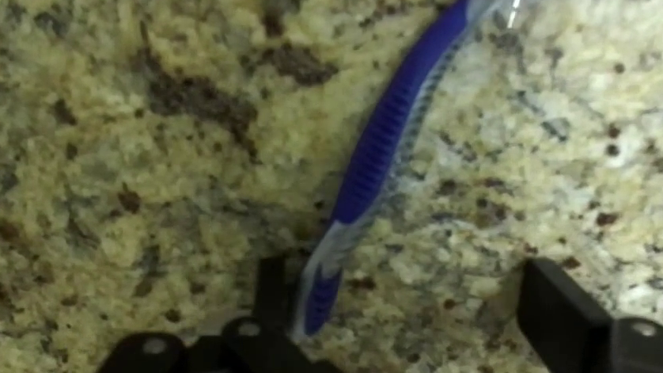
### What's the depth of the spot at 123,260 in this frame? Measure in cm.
Approximately 15.9 cm.

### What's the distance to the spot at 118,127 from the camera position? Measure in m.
Approximately 0.147 m.

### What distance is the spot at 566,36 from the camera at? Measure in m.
Approximately 0.143 m.

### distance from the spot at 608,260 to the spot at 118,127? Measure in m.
Approximately 0.136 m.

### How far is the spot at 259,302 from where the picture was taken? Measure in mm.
Approximately 134 mm.

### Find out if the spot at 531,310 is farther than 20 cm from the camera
No.

